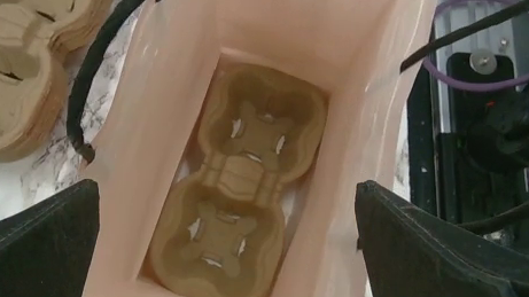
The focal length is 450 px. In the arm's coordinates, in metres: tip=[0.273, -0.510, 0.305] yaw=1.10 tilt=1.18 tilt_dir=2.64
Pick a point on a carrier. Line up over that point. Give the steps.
Carrier: at (239, 188)
Where the gripper would land: (220, 245)
Error right in the picture ≈ 0.014 m
Error up in the picture ≈ 0.045 m
Picture right, in the arm's axes = (cos(yaw), sin(yaw)) = (cos(1.10), sin(1.10)) = (0.454, 0.891)
Picture up, in the arm's axes = (-sin(yaw), cos(yaw)) = (-0.891, 0.454)
Move = error right × picture right + error up × picture up = 0.014 × (0.454, 0.891) + 0.045 × (-0.891, 0.454) = (-0.034, 0.033) m
Target = tip + move = (0.273, -0.510) + (-0.034, 0.033) = (0.239, -0.477) m
Distance to move = √((-0.034)² + 0.033²) = 0.047 m
Lined up before moving (within 0.02 m)? 0.047 ≥ 0.02, so no
